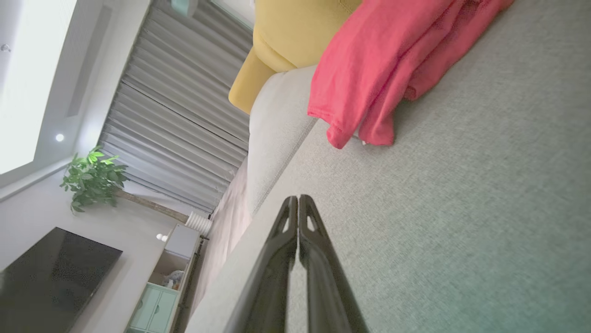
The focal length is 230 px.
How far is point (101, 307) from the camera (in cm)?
205.6
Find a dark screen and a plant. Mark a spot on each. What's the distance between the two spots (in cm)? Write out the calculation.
Dark screen: at (51, 277), depth ≈ 193.4 cm
Plant: at (92, 178), depth ≈ 273.9 cm
Difference across the image ≈ 96.9 cm
Depth difference = 273.9 - 193.4 = 80.5 cm
Distance = sqrt(difference across the image^2 + depth difference^2) = sqrt(96.9^2 + 80.5^2) = 126.0 cm
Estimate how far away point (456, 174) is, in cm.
14.9
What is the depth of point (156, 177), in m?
3.840
